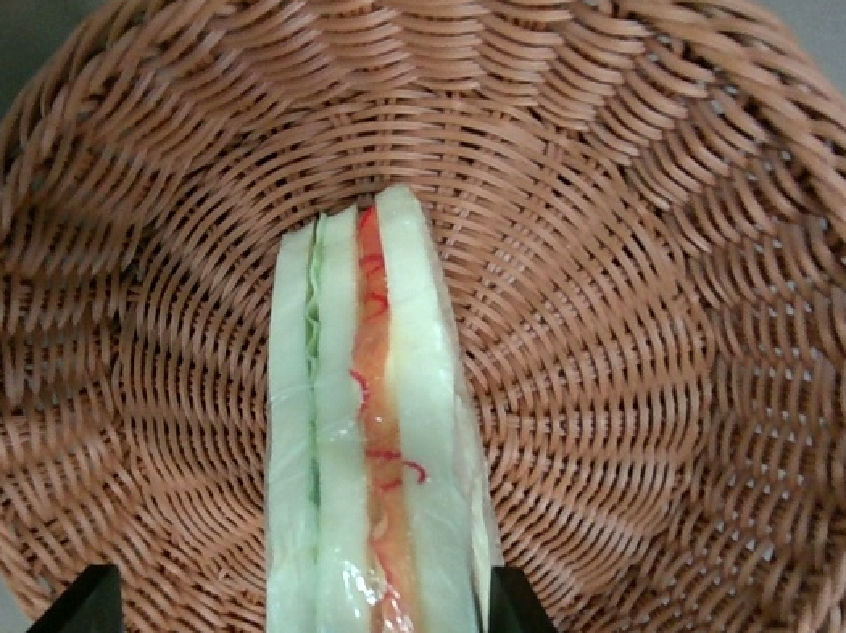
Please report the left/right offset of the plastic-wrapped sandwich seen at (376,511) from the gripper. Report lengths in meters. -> 0.016 m right.
